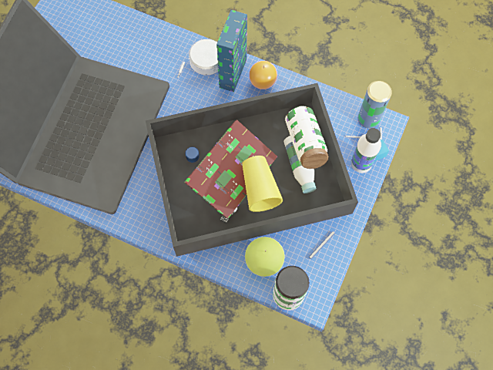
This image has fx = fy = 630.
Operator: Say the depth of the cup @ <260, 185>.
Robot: ~1.30 meters
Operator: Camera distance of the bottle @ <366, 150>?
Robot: ~1.35 meters
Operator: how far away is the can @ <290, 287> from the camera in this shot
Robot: ~1.22 meters
